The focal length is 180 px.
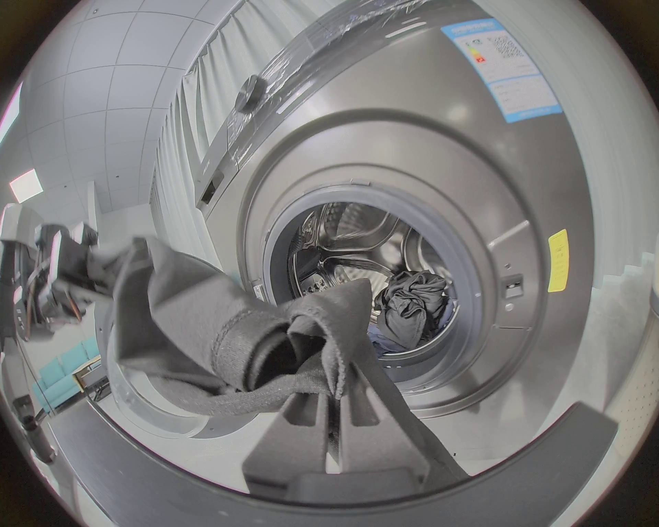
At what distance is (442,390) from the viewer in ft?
0.613

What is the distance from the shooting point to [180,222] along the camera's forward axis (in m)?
1.462

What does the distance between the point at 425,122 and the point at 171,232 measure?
2639 millimetres

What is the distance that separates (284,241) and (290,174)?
10.3 centimetres

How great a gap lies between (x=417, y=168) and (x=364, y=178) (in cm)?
5.1

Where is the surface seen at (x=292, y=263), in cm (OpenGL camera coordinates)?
(-7.3, -0.1, -34.6)

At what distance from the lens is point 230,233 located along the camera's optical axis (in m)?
0.313

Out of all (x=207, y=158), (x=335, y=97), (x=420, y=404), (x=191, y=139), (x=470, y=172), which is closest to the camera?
(x=470, y=172)

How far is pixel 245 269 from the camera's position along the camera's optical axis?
33.6 cm

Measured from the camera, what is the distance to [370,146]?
149mm

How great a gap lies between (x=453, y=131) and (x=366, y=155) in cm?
8.1

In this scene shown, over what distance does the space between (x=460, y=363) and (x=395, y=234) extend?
32.2cm

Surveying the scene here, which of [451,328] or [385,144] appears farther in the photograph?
[451,328]

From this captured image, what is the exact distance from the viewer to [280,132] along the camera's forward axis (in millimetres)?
181

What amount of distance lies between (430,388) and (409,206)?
0.243m

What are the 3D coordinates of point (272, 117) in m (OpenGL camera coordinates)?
(-0.072, 0.181, -0.177)

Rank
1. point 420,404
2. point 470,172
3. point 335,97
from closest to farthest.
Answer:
1. point 470,172
2. point 335,97
3. point 420,404

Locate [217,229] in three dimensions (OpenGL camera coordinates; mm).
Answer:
(-240, 70, -339)

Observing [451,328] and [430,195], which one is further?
[451,328]

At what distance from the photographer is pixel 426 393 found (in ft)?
0.664

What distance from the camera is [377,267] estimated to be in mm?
483

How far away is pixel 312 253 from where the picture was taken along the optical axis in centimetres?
55.9

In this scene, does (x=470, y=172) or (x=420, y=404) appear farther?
(x=420, y=404)
